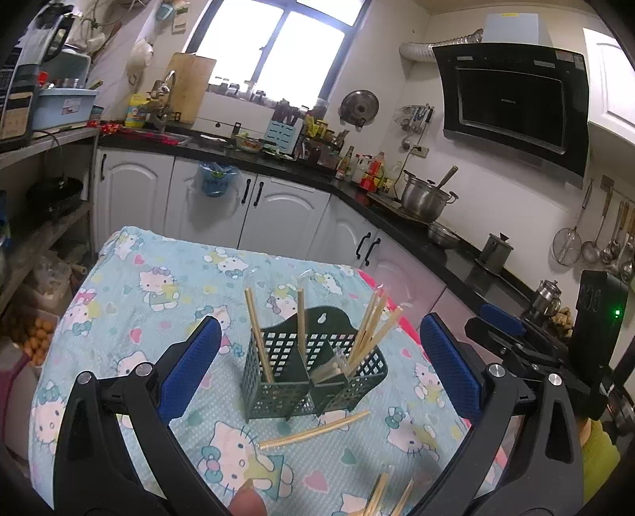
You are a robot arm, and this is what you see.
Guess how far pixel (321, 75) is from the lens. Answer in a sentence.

The distance from the camera to pixel (321, 75) is 148 cm.

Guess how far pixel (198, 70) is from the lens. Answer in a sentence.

The distance from the camera to pixel (198, 70) is 108 cm.

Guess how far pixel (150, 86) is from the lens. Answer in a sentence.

The distance from the camera to pixel (150, 86) is 100 cm.

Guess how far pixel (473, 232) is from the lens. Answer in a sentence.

The distance from the camera to pixel (473, 232) is 108 cm.

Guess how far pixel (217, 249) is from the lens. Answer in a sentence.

The distance from the camera to pixel (217, 249) is 62 cm.

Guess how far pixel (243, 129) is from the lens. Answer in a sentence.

The distance from the camera to pixel (243, 129) is 141 cm.

